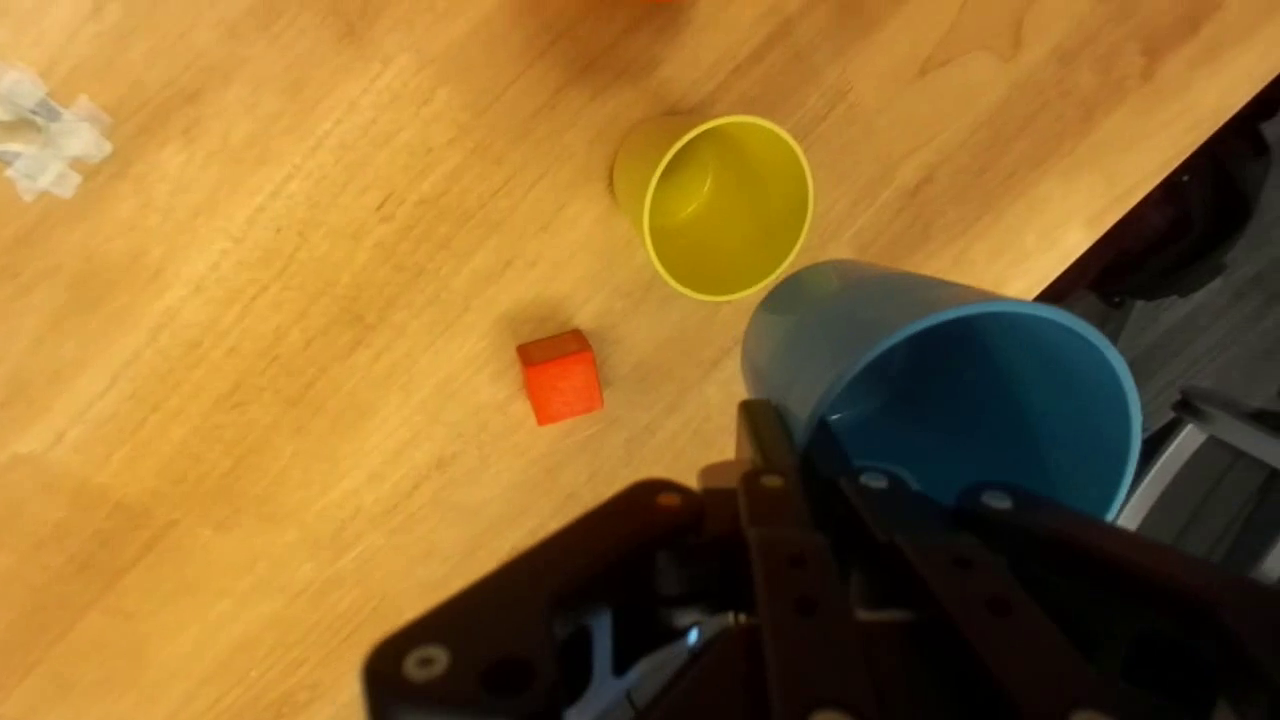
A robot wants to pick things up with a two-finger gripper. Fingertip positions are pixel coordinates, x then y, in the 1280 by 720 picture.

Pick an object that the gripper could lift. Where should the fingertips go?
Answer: [[622, 250], [716, 91]]

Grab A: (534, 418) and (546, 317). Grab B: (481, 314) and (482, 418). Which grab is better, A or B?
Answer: A

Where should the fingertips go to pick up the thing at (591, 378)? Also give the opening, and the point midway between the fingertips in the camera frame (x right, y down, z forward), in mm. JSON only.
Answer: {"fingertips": [[504, 383], [608, 356]], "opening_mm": 58, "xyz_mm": [-46, 3, 398]}

